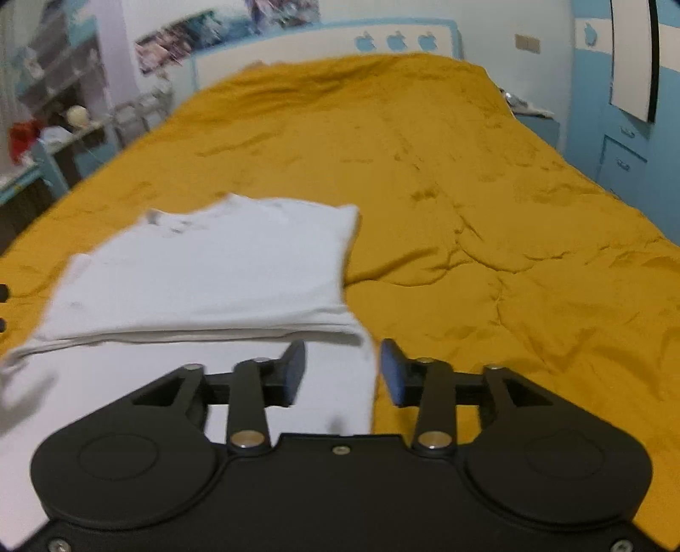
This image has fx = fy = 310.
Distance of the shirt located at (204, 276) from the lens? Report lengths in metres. 0.350 m
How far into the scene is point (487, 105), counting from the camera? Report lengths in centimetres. 103.1 cm
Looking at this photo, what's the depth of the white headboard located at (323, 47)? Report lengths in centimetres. 140.1 cm
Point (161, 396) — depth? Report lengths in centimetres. 7.7 cm
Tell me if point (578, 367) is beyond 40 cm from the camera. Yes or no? no
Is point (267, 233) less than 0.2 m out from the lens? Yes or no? no
